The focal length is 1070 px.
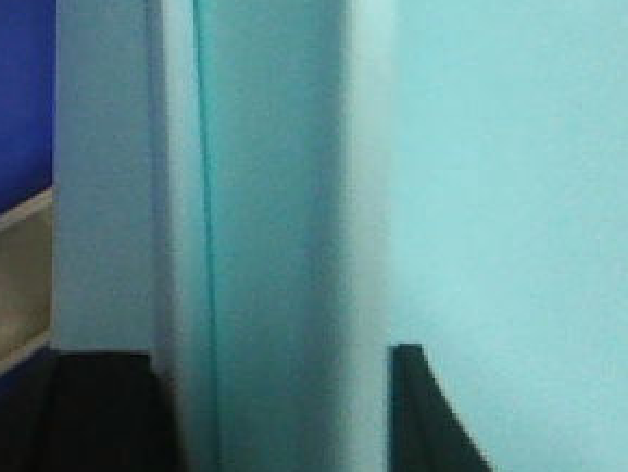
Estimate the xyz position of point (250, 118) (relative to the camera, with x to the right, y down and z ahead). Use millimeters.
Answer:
(-6, -12, 105)

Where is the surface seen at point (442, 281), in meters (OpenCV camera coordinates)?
(0.022, 0.008, 0.191)

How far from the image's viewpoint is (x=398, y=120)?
17.6 cm

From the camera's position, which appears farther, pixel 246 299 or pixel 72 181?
pixel 72 181

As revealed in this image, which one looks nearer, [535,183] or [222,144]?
[222,144]

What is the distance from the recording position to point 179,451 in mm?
101

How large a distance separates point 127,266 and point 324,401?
0.053 m

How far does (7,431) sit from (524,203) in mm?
122

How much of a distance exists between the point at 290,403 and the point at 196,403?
1.3 centimetres

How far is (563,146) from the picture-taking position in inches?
7.79

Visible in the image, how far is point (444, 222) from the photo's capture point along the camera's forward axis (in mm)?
187

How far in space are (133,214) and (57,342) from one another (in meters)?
0.076

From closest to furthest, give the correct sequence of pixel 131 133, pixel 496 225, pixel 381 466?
1. pixel 381 466
2. pixel 131 133
3. pixel 496 225

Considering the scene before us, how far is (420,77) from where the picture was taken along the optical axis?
179mm

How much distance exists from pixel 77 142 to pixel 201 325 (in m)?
0.086

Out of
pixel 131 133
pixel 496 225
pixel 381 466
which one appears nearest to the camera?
pixel 381 466

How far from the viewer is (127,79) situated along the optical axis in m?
0.138

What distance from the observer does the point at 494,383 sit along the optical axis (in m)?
0.197

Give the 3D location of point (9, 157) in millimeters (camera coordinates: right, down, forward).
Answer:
(-134, -34, 463)

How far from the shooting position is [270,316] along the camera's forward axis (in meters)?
0.099

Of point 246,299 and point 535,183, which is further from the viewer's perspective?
point 535,183

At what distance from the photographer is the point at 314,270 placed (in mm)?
92
